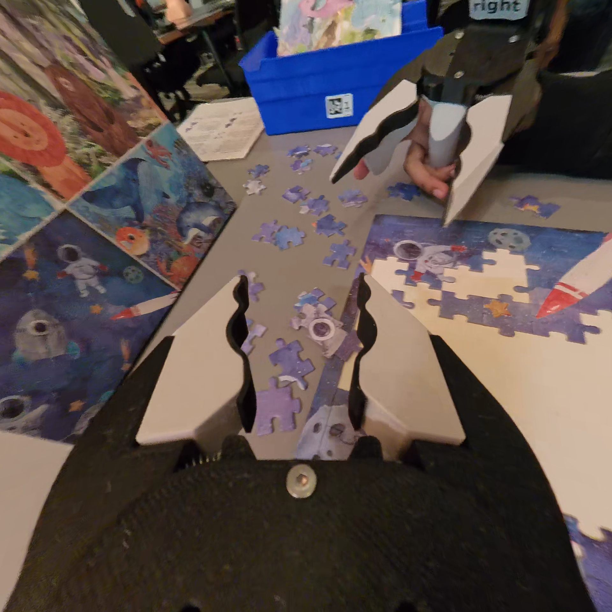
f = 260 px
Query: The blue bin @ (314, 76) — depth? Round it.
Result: About 15 in.
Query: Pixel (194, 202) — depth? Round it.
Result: About 12 in.
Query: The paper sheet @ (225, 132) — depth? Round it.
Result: About 20 in.
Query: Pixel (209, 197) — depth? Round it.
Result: About 12 in.
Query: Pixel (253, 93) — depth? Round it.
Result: About 16 in.
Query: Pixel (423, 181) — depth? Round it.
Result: About 10 in.
